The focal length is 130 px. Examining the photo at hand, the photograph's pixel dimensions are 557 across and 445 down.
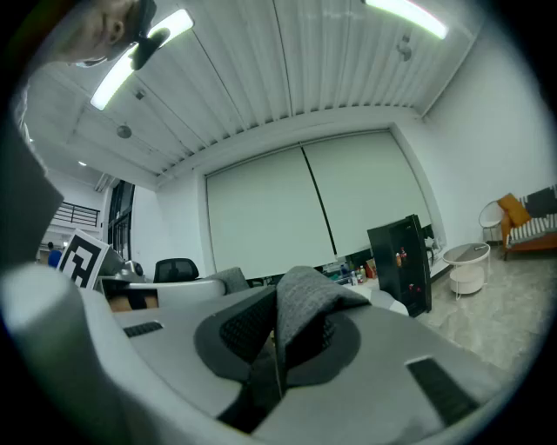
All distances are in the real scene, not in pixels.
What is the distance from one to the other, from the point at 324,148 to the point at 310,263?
1734 mm

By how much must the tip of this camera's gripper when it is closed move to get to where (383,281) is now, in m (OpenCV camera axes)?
(1.119, 0.602, 1.005)

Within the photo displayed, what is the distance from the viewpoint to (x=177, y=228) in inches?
72.05

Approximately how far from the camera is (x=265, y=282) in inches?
88.66

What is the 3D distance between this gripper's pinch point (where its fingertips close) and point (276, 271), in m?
1.685

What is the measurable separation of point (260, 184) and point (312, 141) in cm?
108.1

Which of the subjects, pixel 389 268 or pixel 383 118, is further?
pixel 383 118

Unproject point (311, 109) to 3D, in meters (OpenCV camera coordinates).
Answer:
(0.488, -1.699, 1.627)

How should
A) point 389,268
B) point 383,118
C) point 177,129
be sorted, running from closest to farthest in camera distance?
point 389,268
point 177,129
point 383,118

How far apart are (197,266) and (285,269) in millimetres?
1250

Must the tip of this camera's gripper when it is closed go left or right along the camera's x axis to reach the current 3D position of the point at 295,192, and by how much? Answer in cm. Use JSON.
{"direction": "right", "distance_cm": 23.4}

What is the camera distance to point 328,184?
5.721ft

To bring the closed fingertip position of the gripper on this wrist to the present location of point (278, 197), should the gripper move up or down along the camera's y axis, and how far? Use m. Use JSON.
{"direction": "up", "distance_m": 0.367}

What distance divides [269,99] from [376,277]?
2.699 metres

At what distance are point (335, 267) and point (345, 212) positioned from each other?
969 mm

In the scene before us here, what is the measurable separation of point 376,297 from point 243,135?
268.9cm

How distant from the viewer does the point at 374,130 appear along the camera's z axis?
5.687 ft

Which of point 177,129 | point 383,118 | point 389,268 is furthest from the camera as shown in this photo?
point 383,118

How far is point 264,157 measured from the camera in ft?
6.521

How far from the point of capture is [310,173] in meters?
1.817

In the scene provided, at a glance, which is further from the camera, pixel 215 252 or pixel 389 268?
pixel 215 252

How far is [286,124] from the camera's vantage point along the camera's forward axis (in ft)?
5.650

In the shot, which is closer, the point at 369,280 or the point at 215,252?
the point at 369,280

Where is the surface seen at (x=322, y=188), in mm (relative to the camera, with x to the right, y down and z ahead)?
(602, -444, 1751)

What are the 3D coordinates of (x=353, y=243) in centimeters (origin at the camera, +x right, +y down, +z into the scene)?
(97.0, 31.1, 156.2)

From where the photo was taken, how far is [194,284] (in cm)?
11.4

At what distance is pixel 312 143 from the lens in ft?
6.213
